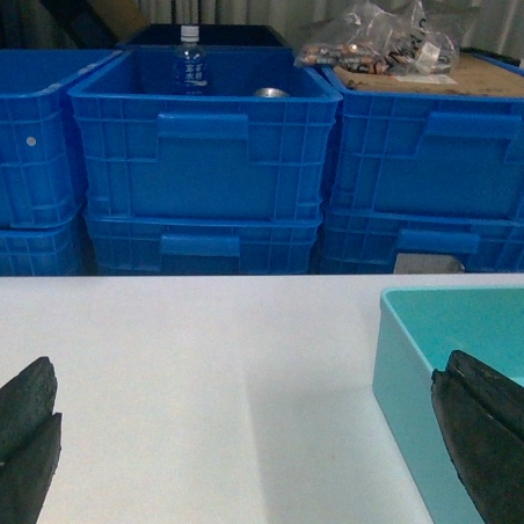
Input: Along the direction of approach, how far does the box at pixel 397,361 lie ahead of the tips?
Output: 7.5 inches
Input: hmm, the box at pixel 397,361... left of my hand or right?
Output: right
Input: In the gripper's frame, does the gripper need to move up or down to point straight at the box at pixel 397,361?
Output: down
